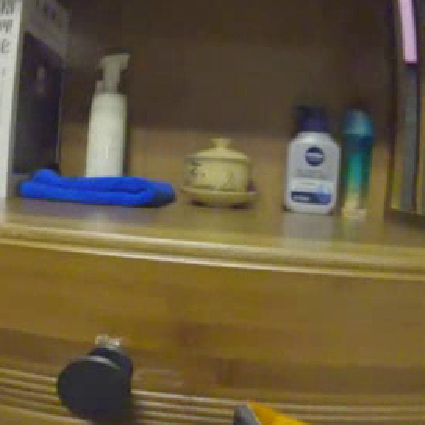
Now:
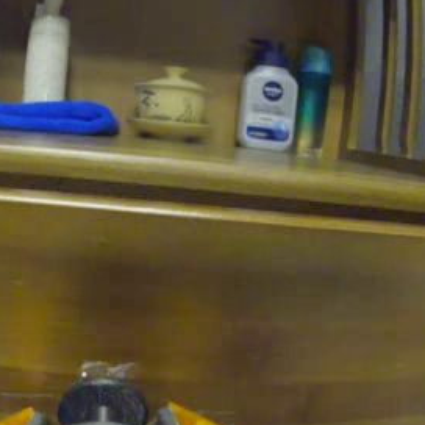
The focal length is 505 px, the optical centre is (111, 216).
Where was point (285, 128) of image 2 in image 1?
[327, 192]
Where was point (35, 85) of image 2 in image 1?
[96, 158]
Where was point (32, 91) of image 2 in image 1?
[93, 164]
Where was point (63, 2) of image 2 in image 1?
[119, 78]
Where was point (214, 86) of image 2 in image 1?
[261, 153]
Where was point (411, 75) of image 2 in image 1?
out of view
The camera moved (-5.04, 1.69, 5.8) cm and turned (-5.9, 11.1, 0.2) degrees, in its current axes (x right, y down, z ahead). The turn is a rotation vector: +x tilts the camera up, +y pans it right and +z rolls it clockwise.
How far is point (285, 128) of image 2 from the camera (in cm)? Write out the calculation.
In image 1: (327, 192)
Lens distortion: too large to triangulate
Depth ≈ 53.6 cm
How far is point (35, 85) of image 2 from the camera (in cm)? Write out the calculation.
In image 1: (96, 158)
Lens distortion: too large to triangulate
Depth ≈ 51.0 cm
